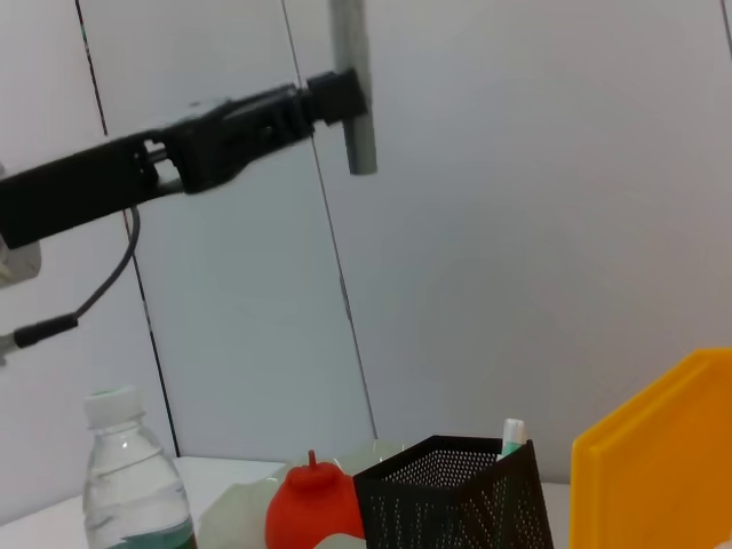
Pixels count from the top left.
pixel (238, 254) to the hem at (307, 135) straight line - Not found
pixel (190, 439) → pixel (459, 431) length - 18.8 inches
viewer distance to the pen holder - 12.9 inches
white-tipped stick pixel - (511, 435)
